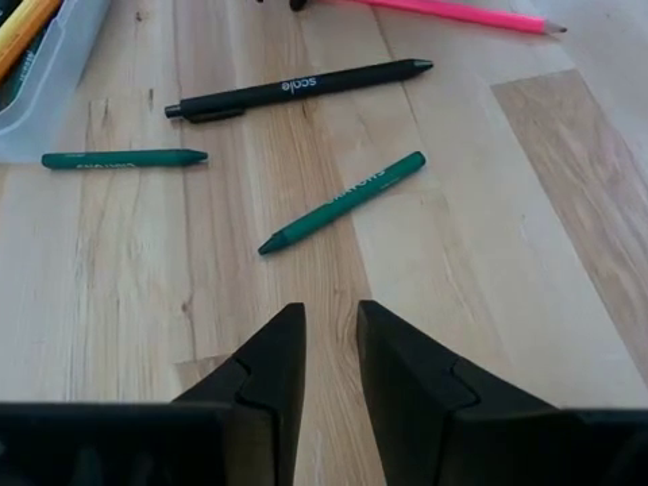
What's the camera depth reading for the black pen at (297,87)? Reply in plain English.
Maybe 23.2 cm.
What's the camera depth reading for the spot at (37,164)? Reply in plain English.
Maybe 22.4 cm.
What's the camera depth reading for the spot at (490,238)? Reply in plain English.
Maybe 19.4 cm.
